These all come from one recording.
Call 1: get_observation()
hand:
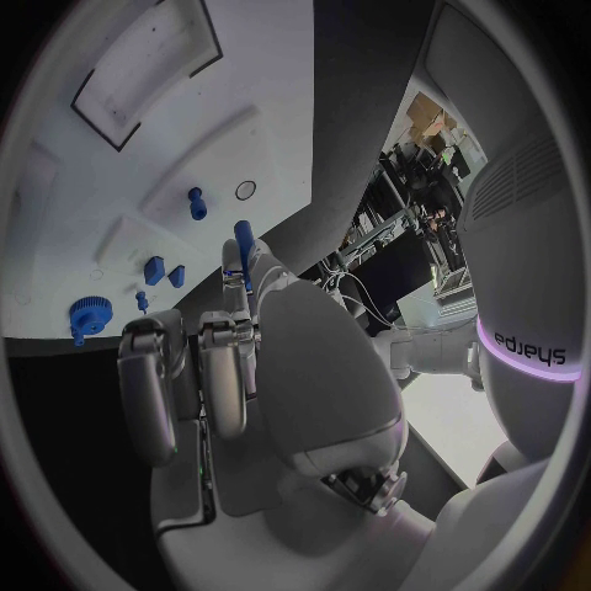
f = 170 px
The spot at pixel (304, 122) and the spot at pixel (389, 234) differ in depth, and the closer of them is the spot at pixel (304, 122).
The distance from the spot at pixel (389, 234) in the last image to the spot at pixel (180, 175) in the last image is 148.6 centimeters.
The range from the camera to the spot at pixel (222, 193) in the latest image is 13.9 centimeters.
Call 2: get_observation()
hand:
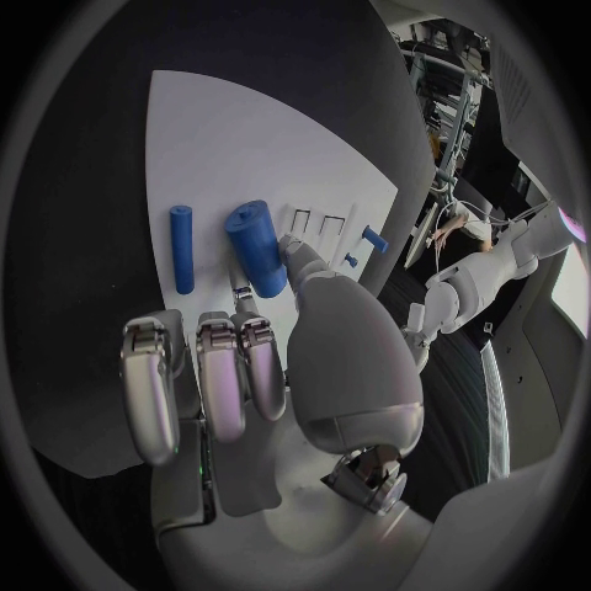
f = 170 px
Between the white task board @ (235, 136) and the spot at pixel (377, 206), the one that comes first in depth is the white task board @ (235, 136).
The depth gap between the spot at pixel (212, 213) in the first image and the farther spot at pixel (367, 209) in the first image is 119.0 centimeters.
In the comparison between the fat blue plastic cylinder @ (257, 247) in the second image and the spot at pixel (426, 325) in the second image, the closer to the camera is the fat blue plastic cylinder @ (257, 247) in the second image.
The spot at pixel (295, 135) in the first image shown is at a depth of 13.1 centimeters.
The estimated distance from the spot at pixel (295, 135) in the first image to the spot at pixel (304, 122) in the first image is 1.4 centimeters.
